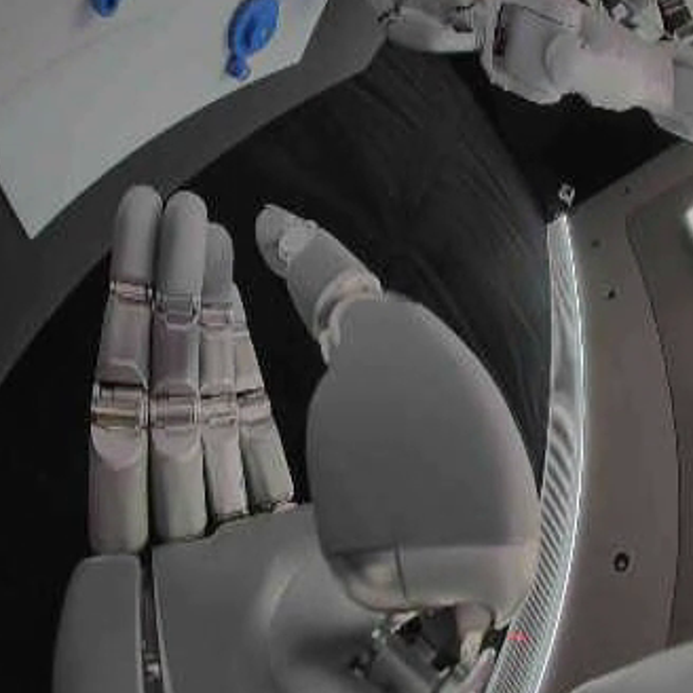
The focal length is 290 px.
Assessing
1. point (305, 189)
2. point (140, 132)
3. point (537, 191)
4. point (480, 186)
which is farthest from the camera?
point (537, 191)

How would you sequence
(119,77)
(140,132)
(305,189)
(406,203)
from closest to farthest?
1. (119,77)
2. (140,132)
3. (305,189)
4. (406,203)

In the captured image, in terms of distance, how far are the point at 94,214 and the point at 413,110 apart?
1583 millimetres

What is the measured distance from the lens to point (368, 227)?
870 millimetres

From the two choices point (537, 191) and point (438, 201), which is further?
point (537, 191)

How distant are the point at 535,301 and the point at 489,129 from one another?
1446 millimetres

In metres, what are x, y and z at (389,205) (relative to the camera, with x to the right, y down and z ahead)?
(0.161, -0.393, 0.961)

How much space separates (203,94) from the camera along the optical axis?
21.1cm

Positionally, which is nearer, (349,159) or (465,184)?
(349,159)

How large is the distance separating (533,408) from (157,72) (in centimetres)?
156.5

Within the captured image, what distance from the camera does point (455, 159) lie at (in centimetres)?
143.8

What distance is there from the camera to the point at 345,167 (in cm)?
88.7

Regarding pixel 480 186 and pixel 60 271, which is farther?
pixel 480 186

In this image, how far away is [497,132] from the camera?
2350 millimetres

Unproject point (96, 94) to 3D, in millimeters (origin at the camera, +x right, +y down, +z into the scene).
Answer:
(-153, -133, 106)

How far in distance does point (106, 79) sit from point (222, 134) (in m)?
0.220

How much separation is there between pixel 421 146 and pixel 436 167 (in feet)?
0.352

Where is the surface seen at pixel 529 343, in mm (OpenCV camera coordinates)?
(973, -12, 1368)

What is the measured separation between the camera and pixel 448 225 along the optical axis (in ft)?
3.810

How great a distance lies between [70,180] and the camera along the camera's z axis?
129 millimetres

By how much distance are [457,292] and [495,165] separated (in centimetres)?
144.8

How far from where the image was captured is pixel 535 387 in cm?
130.0

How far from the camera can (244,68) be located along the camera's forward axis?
0.700ft
